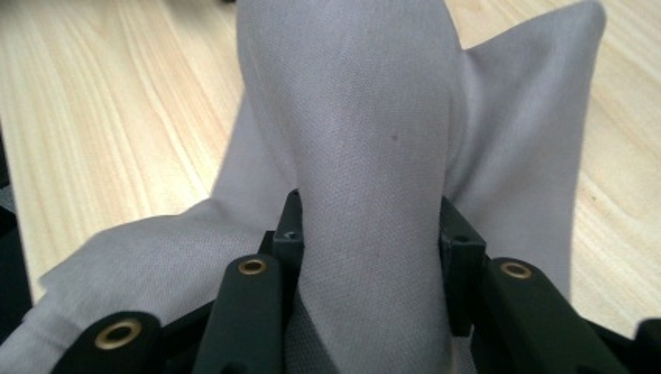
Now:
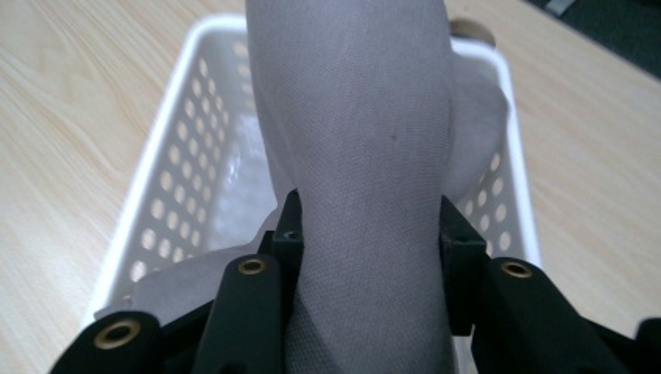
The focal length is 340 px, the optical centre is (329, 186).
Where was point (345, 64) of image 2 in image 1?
moved
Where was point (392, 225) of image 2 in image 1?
moved
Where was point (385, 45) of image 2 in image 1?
moved
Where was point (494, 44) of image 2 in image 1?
out of view
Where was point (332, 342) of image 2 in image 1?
moved
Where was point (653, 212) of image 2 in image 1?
out of view
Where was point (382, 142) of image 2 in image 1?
moved
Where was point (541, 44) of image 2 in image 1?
out of view
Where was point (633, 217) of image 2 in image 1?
out of view
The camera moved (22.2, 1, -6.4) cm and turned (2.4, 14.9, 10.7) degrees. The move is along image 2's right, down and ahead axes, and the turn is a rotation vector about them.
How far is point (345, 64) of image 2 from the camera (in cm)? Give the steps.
In image 1: it moved, so can't triangulate
Depth by eye ≈ 7.9 cm
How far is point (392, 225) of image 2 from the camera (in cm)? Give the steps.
In image 1: it moved, so can't triangulate
Depth by eye ≈ 7.3 cm
